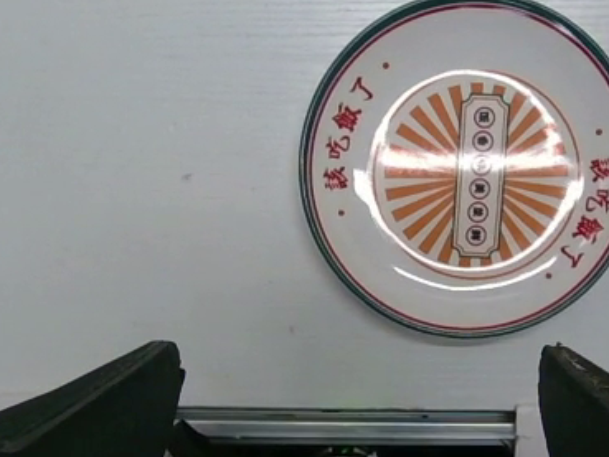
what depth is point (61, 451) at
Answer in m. approx. 0.099 metres
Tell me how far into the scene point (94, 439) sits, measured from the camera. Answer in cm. approx. 11.0 centimetres
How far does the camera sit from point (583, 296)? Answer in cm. approx. 35.6 centimetres
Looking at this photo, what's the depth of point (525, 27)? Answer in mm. approx. 340 millimetres
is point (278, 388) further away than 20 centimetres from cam yep
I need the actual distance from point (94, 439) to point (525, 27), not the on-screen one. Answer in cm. approx. 31.0 centimetres
